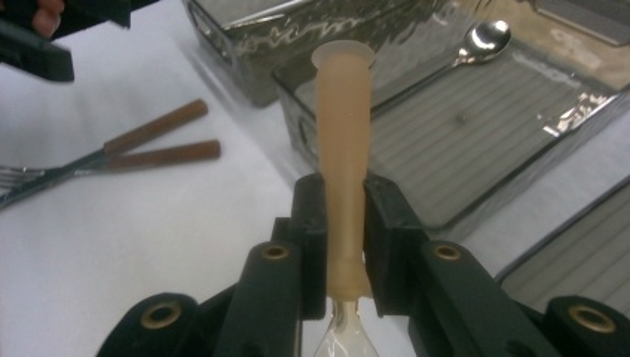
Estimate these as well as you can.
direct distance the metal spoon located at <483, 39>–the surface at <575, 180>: 6 inches.
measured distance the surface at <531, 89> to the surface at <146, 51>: 16 inches.
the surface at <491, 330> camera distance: 2 inches.
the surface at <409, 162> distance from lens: 10 inches.
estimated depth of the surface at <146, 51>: 15 inches.
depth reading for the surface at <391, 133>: 11 inches.
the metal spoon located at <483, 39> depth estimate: 12 inches.
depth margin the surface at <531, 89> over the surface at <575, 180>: 2 inches.
